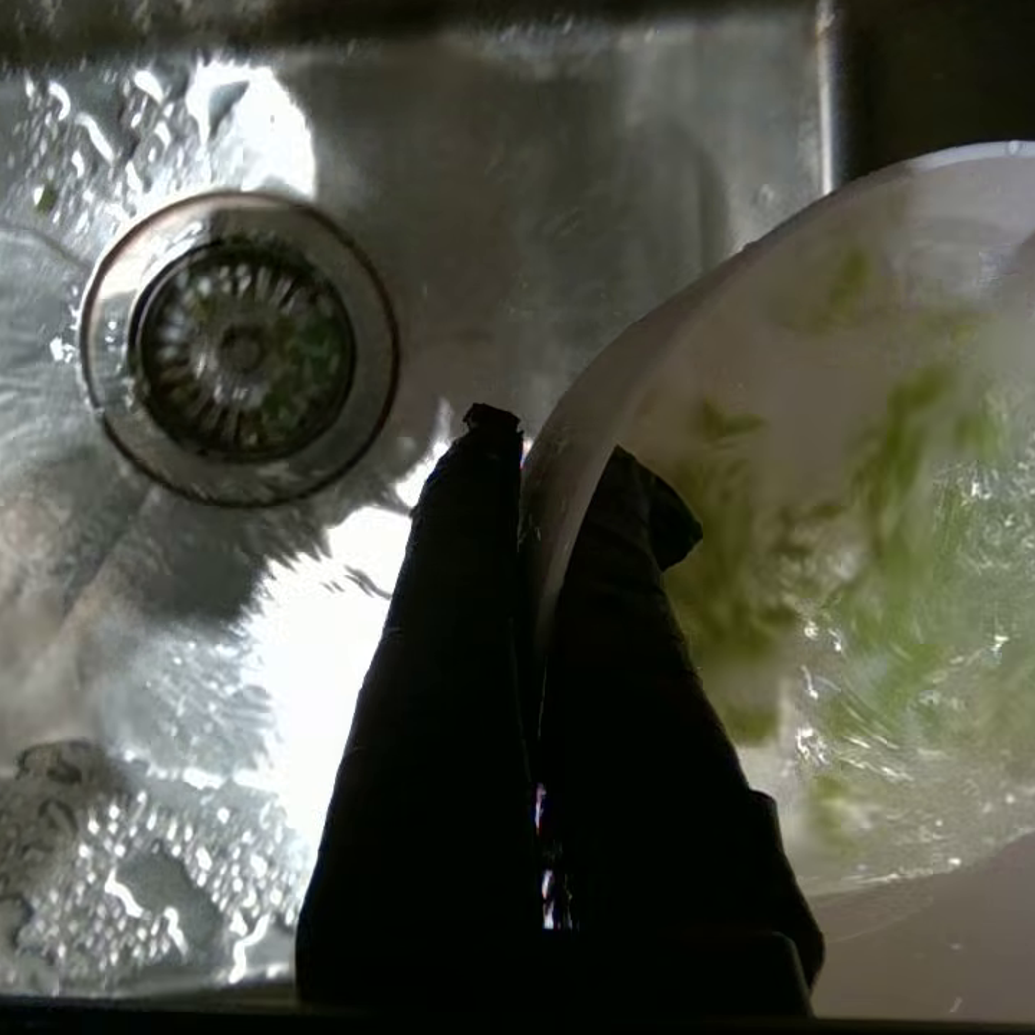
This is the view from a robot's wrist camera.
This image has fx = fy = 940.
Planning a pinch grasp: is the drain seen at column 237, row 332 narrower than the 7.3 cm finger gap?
No
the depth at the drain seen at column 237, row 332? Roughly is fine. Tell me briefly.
In camera coordinates, the drain seen at column 237, row 332 has a depth of 0.36 m.
